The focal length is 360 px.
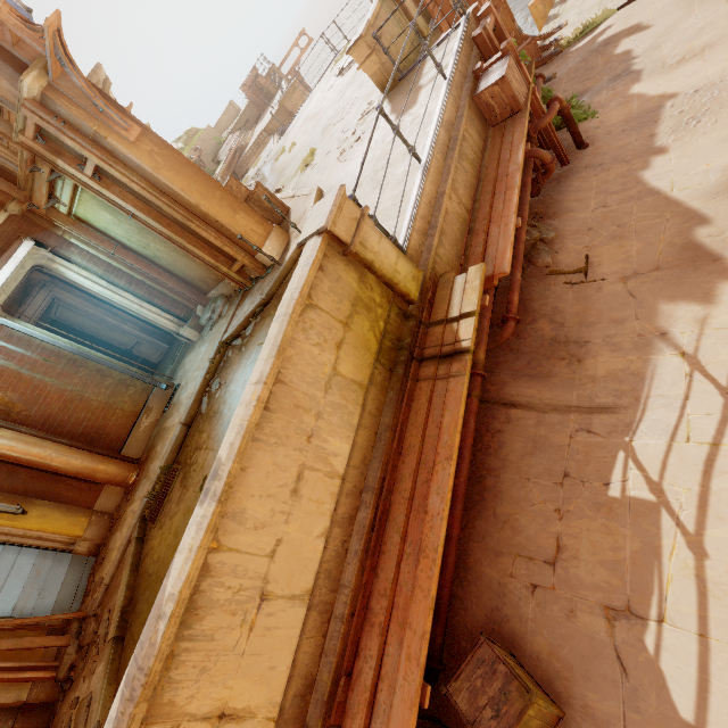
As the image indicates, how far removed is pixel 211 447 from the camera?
629 cm

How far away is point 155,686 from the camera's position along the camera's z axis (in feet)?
7.64

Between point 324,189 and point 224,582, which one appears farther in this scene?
point 324,189

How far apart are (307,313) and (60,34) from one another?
5.57m

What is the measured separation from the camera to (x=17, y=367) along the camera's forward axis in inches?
292

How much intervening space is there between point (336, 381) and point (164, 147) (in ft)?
20.1

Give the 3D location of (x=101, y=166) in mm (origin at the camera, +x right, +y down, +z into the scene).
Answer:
(-4555, -3429, 6324)

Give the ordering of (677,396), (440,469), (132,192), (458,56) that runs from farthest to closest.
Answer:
(132,192) > (458,56) > (677,396) > (440,469)

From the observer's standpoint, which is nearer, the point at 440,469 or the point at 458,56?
the point at 440,469

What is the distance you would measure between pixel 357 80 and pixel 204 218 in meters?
7.91

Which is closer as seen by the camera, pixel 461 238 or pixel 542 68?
pixel 461 238

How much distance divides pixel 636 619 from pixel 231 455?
3.63m

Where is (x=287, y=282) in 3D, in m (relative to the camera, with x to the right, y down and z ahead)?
(-1.56, -1.65, 7.38)

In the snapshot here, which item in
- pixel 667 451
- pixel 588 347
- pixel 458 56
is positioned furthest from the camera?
pixel 458 56

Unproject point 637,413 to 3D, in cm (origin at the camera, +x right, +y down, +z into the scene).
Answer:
(305, 55, 405)

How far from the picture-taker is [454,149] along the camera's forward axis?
557 cm

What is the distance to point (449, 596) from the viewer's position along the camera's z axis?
3.95m

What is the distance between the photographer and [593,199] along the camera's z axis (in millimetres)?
6398

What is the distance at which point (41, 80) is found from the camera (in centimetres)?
556

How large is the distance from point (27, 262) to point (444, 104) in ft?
30.0

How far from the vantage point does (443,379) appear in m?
3.93

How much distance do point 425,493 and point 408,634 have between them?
3.62 ft

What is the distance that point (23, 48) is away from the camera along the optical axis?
5422 mm
